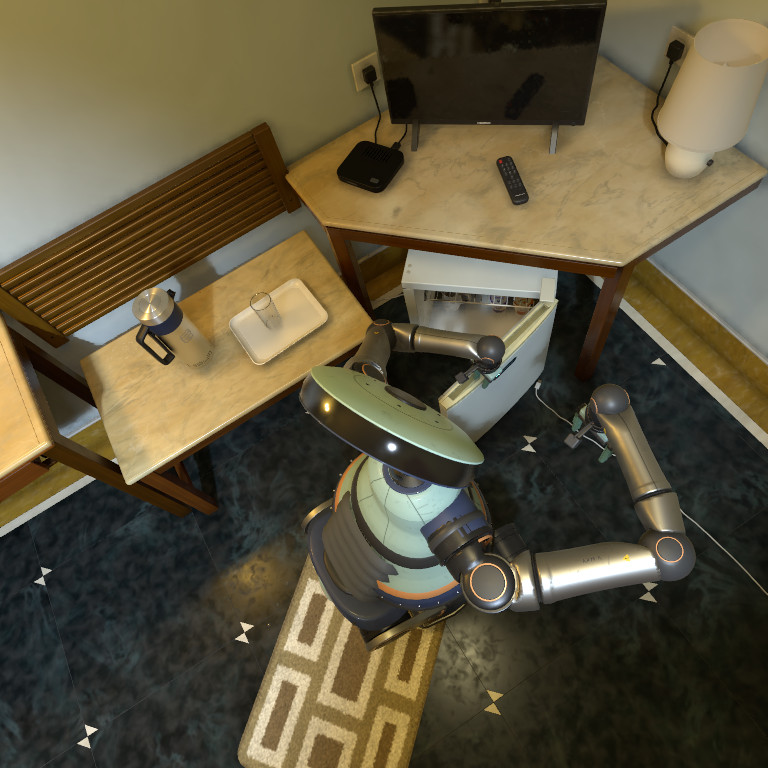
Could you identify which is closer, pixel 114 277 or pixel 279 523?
pixel 114 277

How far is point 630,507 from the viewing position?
1.82m

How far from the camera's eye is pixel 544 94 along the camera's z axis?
1.49 meters

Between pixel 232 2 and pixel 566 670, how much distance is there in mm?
1976

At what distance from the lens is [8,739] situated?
181.6cm

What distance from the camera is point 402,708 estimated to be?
5.484 ft

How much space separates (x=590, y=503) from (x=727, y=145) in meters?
1.09

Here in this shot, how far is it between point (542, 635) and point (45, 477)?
1922 mm

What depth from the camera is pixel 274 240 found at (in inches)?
76.34

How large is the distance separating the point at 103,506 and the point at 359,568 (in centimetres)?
135.9

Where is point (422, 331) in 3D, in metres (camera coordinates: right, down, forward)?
(0.096, -0.131, 1.404)

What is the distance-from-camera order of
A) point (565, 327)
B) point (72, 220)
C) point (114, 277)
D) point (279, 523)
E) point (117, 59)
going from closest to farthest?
point (117, 59) < point (72, 220) < point (114, 277) < point (279, 523) < point (565, 327)

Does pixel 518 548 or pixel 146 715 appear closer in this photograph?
pixel 518 548

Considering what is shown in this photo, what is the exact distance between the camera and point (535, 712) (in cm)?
161.9

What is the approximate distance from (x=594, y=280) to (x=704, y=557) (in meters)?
1.06

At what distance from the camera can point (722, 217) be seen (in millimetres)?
1663

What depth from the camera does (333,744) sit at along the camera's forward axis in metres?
1.66

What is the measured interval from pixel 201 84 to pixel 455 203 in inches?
28.31

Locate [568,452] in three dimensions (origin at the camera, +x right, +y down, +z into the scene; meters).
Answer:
(0.632, 0.235, 1.927)

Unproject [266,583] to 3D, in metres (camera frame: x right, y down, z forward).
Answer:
(-0.396, 0.673, 1.899)

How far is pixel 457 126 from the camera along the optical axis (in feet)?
5.53

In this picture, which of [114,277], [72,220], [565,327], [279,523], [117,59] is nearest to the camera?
[117,59]

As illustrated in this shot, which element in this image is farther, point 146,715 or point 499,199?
point 146,715
